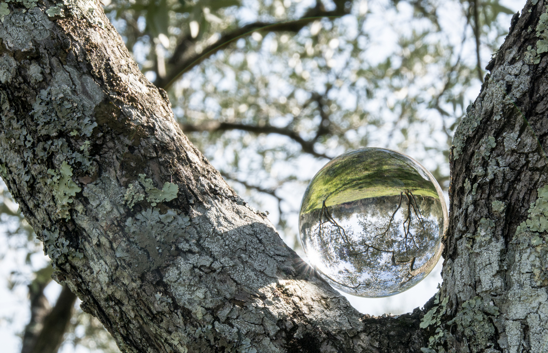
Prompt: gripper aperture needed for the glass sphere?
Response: 80mm

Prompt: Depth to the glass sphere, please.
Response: 288mm

